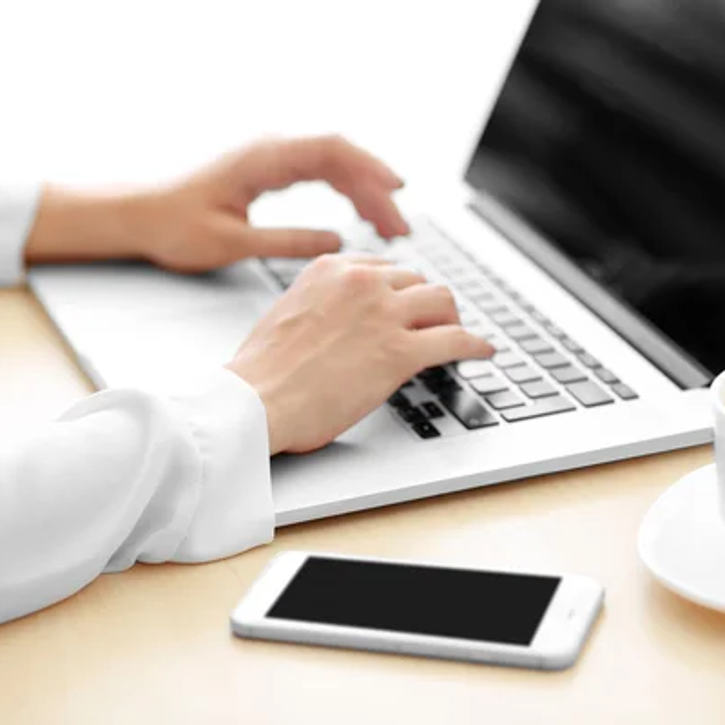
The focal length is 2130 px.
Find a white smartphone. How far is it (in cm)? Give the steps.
Pixel: (419, 609)
Edge pixels: (245, 599), (593, 620)
Span in pixels = sqrt((593 - 245)^2 + (620 - 599)^2) = 349 px
True span ≈ 13.7 cm
Depth = focal length * true span / span in pixels = 2130 * 13.7 / 349 = 83.6 cm
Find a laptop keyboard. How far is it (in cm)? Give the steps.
Pixel: (501, 321)
Edge pixels: (265, 260), (606, 405)
Span in pixels = sqrt((606 - 265)^2 + (405 - 260)^2) = 371 px
True span ≈ 17.8 cm
Depth = focal length * true span / span in pixels = 2130 * 17.8 / 371 = 102.2 cm
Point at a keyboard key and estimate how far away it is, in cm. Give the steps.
Pixel: (539, 408)
Edge pixels: (502, 415), (571, 403)
Span in pixels = sqrt((571 - 502)^2 + (415 - 403)^2) = 70 px
True span ≈ 3.2 cm
Depth = focal length * true span / span in pixels = 2130 * 3.2 / 70 = 97.4 cm
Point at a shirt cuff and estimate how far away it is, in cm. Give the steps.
Pixel: (229, 470)
Edge pixels: (225, 370), (229, 555)
Span in pixels = sqrt((229 - 225)^2 + (555 - 370)^2) = 185 px
True span ≈ 7.9 cm
Depth = focal length * true span / span in pixels = 2130 * 7.9 / 185 = 91.0 cm
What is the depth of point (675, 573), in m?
0.847
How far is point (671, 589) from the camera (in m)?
0.840
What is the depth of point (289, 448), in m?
0.944
